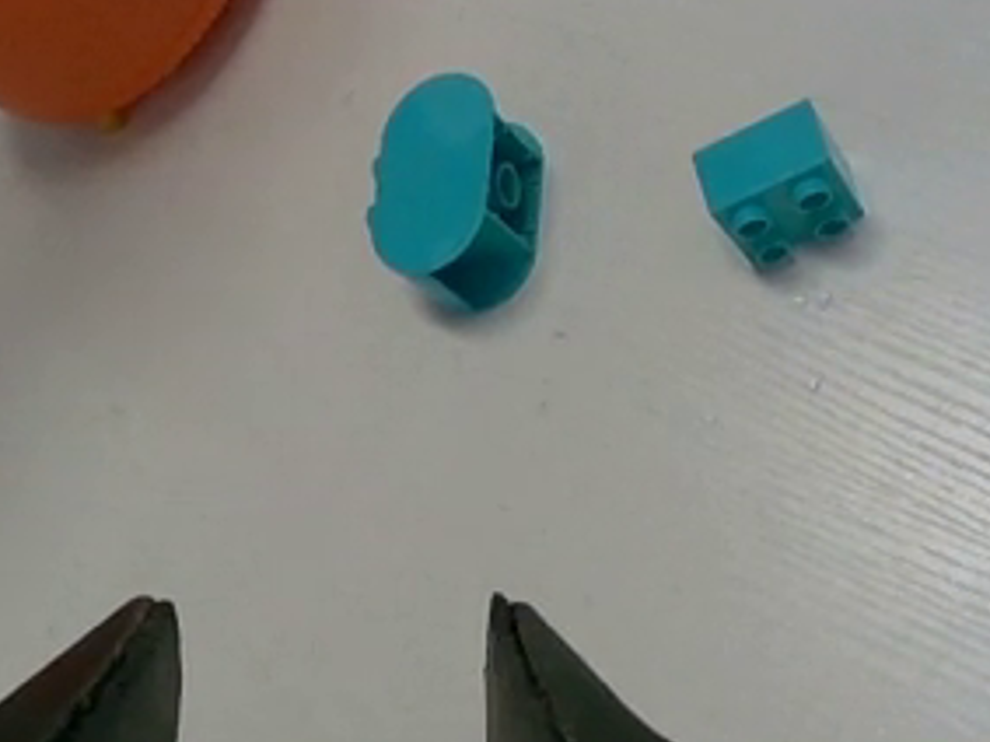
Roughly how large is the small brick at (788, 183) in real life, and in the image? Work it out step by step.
Physical size ≈ 3.1 cm
Opposite edges: (717, 219), (836, 159)
Size in pixels = sqrt((836 - 717)^2 + (219 - 159)^2) = 133 px
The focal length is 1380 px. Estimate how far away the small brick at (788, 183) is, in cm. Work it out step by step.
Depth = focal length * physical size / size in pixels = 1380 * 3.1 / 133 = 32.2 cm
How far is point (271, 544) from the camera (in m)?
0.430
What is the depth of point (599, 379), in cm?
38.2
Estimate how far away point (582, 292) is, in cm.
39.2
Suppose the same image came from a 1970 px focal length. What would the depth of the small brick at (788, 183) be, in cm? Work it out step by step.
Depth = focal length * physical size / size in pixels = 1970 * 3.1 / 133 = 45.9 cm
